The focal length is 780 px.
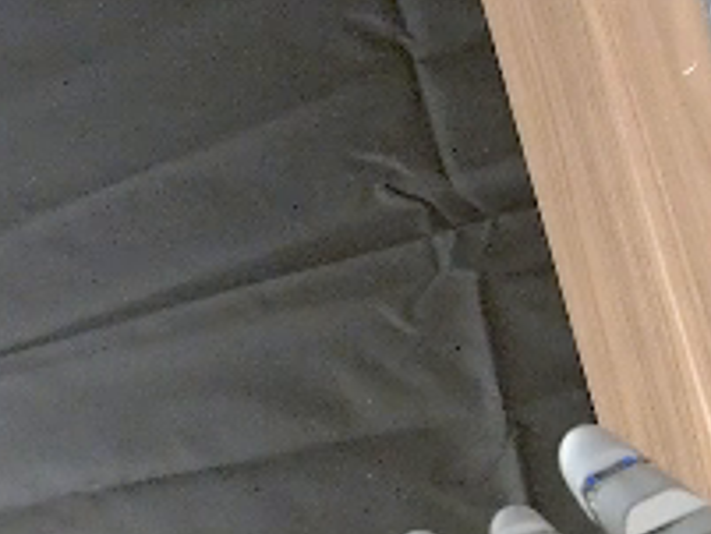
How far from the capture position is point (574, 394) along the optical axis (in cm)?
48.4

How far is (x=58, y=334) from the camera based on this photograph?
511mm

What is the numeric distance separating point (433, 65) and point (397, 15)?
3.8 cm

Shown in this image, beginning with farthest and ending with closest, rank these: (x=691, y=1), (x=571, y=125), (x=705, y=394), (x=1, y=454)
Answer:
(x=1, y=454) → (x=571, y=125) → (x=705, y=394) → (x=691, y=1)

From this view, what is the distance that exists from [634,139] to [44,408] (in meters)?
0.372

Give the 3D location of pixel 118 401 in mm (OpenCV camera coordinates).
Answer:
(-158, 81, 497)

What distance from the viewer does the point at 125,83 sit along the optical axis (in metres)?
0.551

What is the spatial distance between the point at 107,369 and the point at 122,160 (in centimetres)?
13.2

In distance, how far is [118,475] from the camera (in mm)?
484

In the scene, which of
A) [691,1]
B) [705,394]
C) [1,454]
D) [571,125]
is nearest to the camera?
[691,1]

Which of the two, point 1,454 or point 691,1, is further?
point 1,454

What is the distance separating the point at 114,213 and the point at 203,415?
0.467 feet

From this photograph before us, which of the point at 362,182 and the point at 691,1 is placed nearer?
the point at 691,1

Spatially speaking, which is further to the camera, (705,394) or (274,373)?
(274,373)

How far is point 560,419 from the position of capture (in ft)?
1.576

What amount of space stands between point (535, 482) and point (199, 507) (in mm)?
203

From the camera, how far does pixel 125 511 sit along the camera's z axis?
47.9cm

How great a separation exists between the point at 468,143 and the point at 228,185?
0.495 feet

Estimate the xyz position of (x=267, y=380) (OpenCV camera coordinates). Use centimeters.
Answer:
(-5.8, 6.7, 49.4)

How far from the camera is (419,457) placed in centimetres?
47.9

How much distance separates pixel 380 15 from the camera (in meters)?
0.547

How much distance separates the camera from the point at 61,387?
1.645 ft

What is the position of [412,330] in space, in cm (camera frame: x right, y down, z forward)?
(3.1, 3.8, 49.7)
